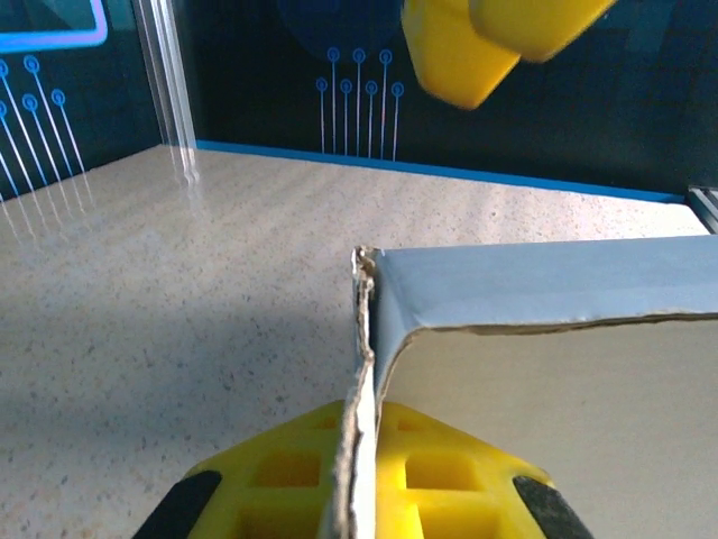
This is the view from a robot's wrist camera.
Point (17, 127) lies at roughly 499 millimeters from the camera.
Relative to the camera, point (656, 164) sits at a depth of 517 millimeters.
Comparing point (189, 153) with point (624, 459), the nearer to the camera is point (624, 459).
Measured in 3D, the distance from point (656, 164) to point (189, 153) is 615 millimeters.
